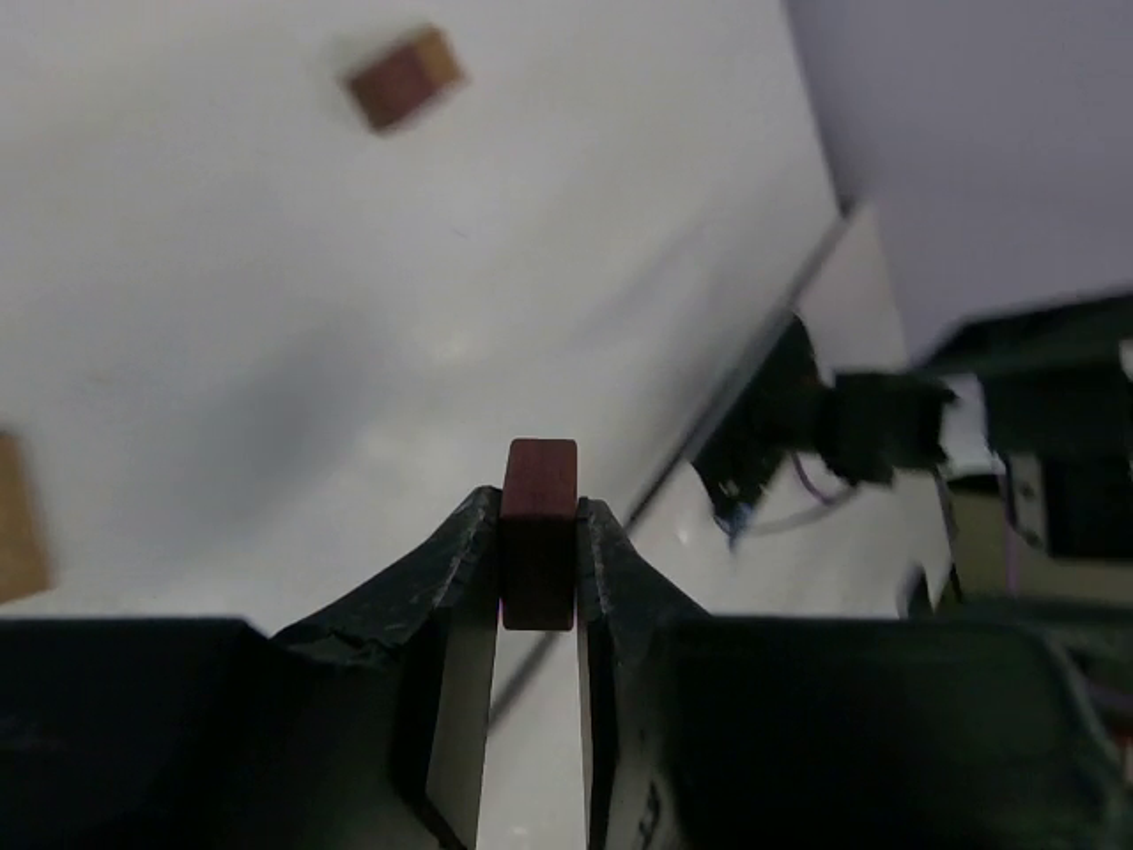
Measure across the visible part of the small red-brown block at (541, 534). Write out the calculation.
Physical span ≈ 1.3 cm
Endpoints: (500, 533), (574, 536)
Span in the image = sqrt((574 - 500)^2 + (536 - 533)^2) = 74 px
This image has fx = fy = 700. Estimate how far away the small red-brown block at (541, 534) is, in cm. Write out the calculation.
Depth = focal length * physical span / span in the image = 700 * 1.3 / 74 = 12.3 cm
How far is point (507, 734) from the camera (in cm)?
8.6
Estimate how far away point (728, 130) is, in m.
0.58
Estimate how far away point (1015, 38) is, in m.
0.56
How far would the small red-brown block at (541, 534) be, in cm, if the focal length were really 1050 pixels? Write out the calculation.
Depth = focal length * physical span / span in the image = 1050 * 1.3 / 74 = 18.4 cm
